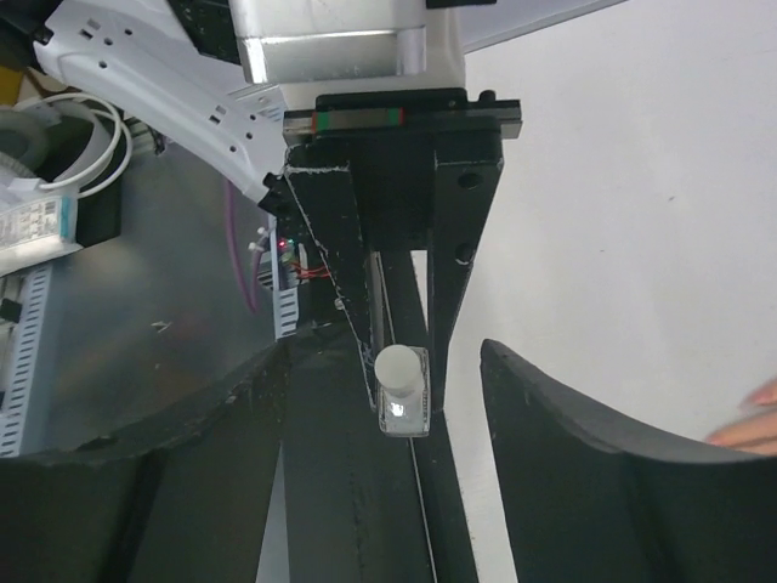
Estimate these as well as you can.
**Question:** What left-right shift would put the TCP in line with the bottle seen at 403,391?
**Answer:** About 0.6 centimetres to the right.

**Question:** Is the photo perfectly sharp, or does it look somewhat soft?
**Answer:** It looks somewhat soft and a little grainy.

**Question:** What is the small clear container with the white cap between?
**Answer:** Two black gripper jaws

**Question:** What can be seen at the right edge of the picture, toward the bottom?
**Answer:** Part of a person's hand, with the fingers showing.

